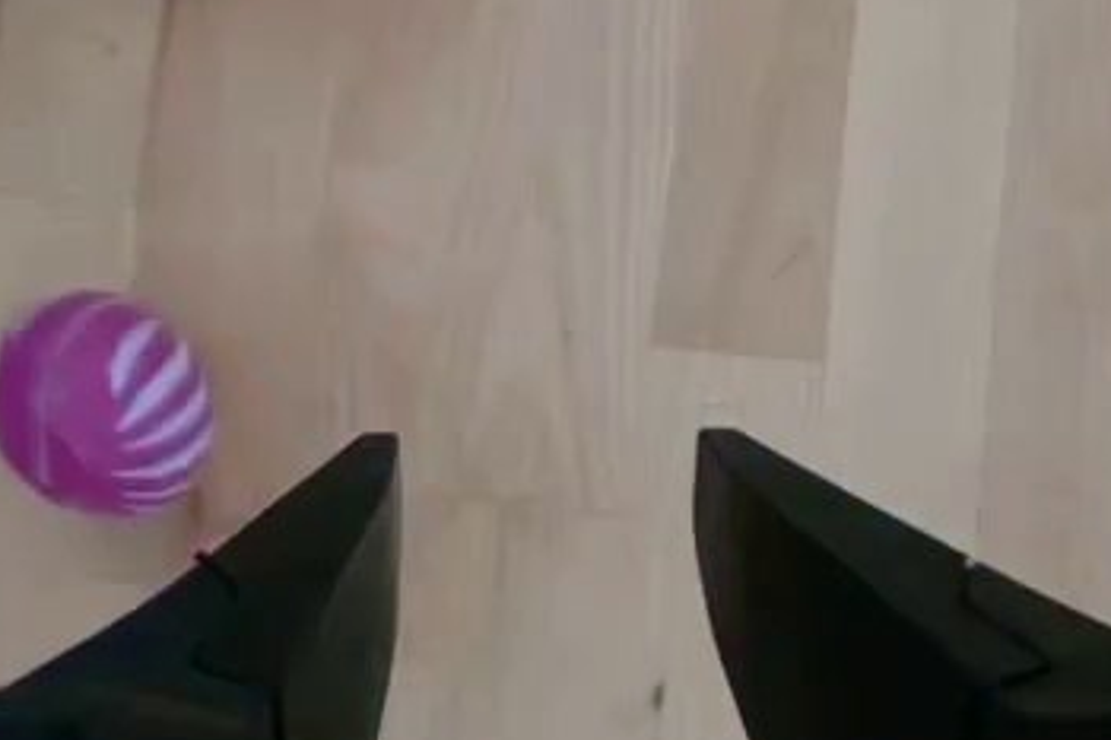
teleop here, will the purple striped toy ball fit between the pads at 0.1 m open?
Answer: Yes
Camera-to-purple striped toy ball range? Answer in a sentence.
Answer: The purple striped toy ball sits about 0.223 m away.
